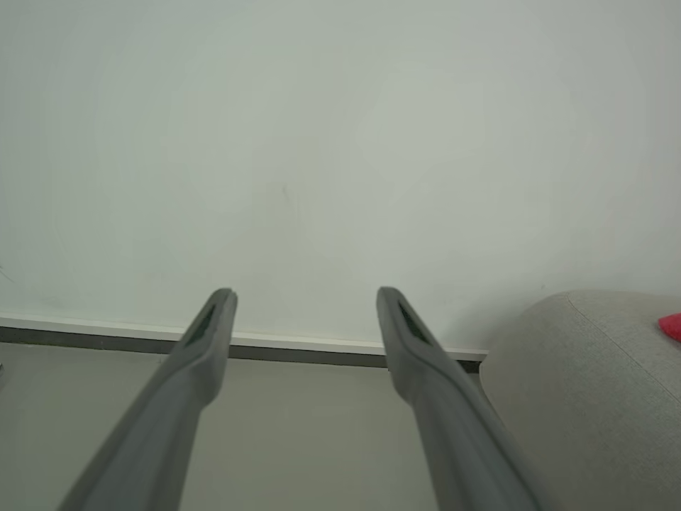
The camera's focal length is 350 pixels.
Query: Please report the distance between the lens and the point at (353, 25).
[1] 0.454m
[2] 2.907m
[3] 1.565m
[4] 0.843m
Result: 1
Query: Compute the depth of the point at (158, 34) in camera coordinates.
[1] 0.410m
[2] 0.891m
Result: 1
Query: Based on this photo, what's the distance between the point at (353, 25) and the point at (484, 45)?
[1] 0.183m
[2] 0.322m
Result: 1
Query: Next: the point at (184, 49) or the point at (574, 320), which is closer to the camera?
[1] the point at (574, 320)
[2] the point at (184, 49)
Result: 2
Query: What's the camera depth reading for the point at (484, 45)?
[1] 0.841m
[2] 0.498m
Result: 2
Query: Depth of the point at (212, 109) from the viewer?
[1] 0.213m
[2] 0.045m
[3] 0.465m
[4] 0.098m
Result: 3
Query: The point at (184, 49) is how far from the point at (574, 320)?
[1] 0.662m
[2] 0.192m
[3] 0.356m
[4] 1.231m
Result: 1
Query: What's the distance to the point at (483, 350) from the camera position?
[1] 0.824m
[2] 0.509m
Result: 1
